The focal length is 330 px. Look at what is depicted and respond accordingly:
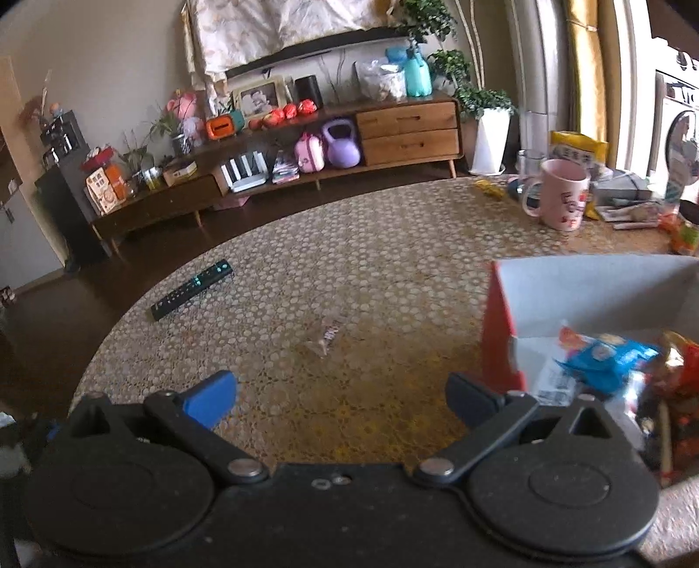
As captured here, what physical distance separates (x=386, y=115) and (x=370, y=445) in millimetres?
1565

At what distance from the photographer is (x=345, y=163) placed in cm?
163.0

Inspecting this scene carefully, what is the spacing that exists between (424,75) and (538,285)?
1.594 metres

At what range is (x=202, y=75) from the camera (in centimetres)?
142.2

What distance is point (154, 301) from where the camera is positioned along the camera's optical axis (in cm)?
54.4

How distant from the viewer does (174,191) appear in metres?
1.746

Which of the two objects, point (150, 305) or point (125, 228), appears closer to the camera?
point (150, 305)

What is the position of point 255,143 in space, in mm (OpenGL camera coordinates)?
(-519, 905, -1715)

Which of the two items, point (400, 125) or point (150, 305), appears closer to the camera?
point (150, 305)

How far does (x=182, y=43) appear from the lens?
1.346m

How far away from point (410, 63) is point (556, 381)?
1663 mm

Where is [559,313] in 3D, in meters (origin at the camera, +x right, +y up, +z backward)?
(0.224, -0.017, -0.284)

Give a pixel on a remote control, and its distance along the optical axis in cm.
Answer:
(192,291), 51.3 cm

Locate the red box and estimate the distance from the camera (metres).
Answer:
(502,332), 0.231 metres

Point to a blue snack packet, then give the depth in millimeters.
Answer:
(611, 356), 174 millimeters

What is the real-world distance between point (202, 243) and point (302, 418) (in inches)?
68.52

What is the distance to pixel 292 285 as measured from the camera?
48.3 centimetres

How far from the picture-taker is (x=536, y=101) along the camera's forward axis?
4.045ft

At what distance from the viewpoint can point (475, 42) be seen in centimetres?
122.0

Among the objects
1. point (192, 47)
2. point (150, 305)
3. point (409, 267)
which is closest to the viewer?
point (409, 267)
